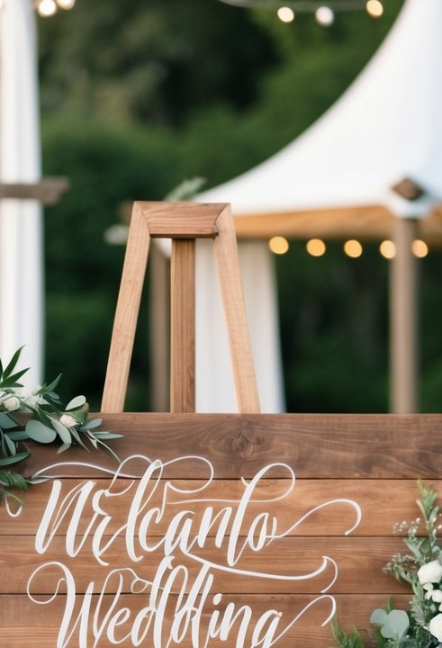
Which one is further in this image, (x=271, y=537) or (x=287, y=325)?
(x=287, y=325)

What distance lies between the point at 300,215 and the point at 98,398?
12.4 meters

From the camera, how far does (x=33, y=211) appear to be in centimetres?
1075

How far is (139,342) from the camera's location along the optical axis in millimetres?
27286

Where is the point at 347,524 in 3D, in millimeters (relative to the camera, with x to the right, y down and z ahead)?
(248, 394, 4883)

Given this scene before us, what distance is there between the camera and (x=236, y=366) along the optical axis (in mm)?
5115

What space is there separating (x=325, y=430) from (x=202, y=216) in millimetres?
578

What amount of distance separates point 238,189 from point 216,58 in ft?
66.3

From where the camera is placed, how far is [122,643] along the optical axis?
4.83 meters

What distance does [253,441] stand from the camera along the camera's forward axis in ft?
16.0

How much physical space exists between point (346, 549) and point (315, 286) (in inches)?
945

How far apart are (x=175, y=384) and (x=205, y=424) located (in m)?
0.28

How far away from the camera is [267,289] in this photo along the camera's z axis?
47.3 ft

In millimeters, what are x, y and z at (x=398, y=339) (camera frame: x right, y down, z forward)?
(899, 80, 12616)

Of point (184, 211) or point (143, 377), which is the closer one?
point (184, 211)

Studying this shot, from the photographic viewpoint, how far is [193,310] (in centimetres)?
517

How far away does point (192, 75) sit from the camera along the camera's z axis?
3502 centimetres

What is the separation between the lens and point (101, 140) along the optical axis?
2670cm

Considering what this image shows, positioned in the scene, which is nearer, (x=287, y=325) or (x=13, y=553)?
(x=13, y=553)

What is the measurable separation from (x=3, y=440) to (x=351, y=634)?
0.78 metres

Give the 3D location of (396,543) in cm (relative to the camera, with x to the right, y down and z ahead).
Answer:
(35, 43, 490)
